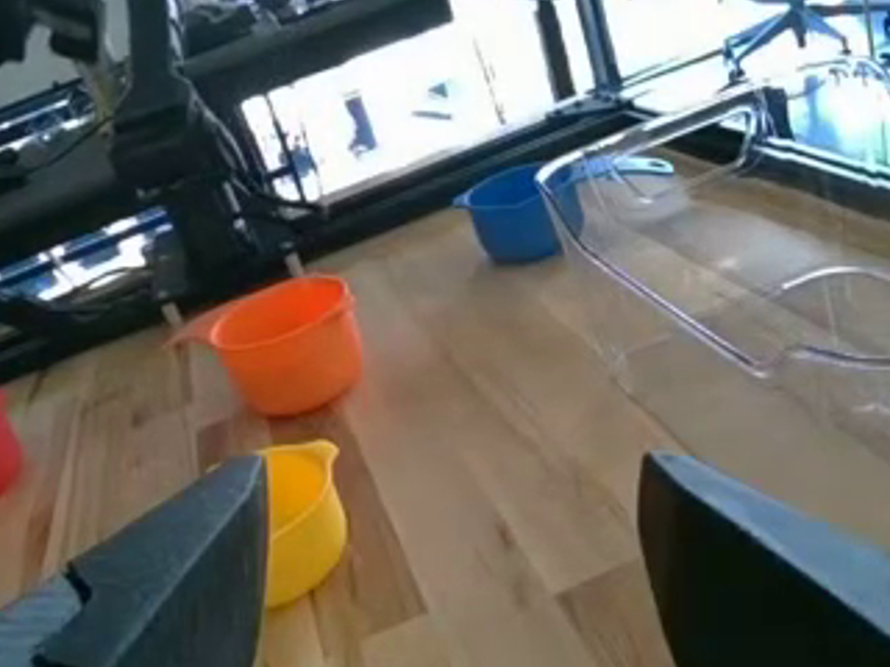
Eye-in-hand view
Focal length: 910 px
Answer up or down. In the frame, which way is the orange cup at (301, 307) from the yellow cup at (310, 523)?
up

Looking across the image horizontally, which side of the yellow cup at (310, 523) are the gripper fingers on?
right

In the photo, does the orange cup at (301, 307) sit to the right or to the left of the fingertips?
left

